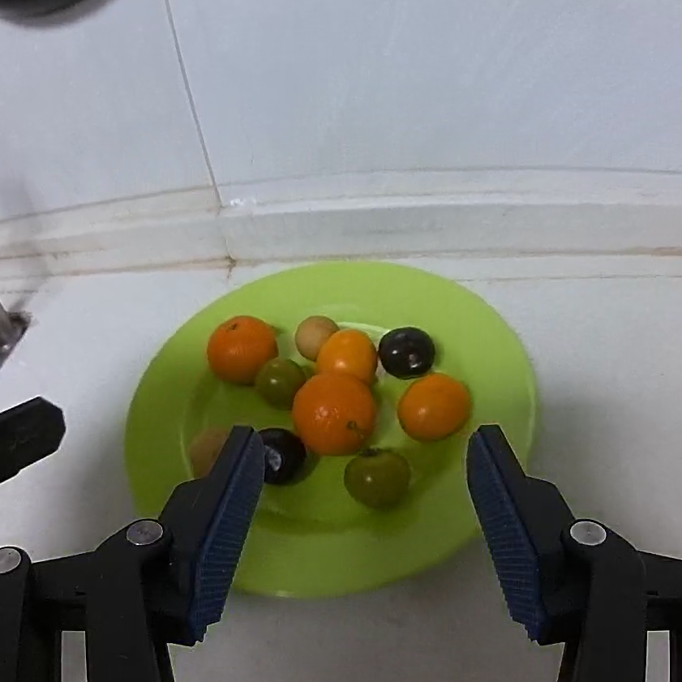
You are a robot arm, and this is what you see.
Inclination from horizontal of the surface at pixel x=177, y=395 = 17 deg
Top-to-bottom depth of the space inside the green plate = 0.016 m
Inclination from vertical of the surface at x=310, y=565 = 75 deg
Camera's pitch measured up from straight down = 46 deg
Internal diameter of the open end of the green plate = 0.200 m
